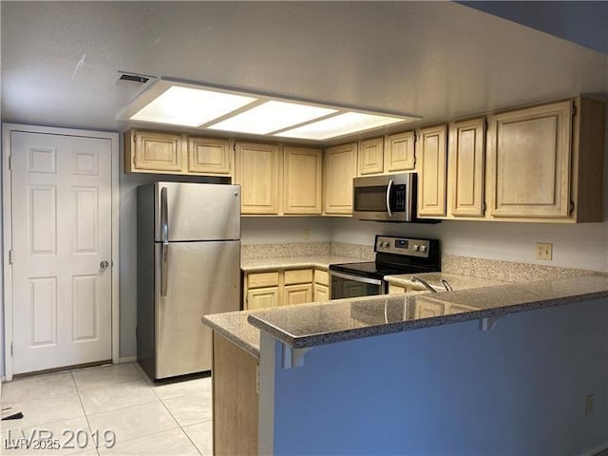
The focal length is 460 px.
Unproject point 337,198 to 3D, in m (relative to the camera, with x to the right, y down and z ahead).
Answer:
(0.33, -0.29, 4.49)

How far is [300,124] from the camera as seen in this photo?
3357 mm

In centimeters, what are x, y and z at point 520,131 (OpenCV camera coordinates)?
(134, -60, 285)

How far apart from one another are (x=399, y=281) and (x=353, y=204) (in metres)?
1.05

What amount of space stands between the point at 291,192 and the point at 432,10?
3.07 m

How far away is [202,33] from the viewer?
66.6 inches

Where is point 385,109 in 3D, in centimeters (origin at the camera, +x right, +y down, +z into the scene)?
(51, -74, 290)

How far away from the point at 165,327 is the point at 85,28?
2.51m

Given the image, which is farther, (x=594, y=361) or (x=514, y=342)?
(x=594, y=361)

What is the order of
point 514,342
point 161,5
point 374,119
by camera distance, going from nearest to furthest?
point 161,5 < point 514,342 < point 374,119

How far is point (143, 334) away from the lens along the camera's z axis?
12.9ft

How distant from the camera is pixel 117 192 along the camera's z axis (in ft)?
13.2

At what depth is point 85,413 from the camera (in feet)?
10.2

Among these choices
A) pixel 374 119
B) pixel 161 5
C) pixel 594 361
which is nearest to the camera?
pixel 161 5

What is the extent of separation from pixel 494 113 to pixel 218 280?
7.97 feet

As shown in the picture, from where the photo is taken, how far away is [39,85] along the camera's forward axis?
8.03ft

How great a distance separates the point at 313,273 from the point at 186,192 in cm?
146

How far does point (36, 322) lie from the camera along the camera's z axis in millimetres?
3787

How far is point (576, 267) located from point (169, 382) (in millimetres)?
3075

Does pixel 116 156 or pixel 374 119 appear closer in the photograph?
pixel 374 119

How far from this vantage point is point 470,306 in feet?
5.98

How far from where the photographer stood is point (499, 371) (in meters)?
2.12

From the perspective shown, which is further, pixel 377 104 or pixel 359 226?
pixel 359 226
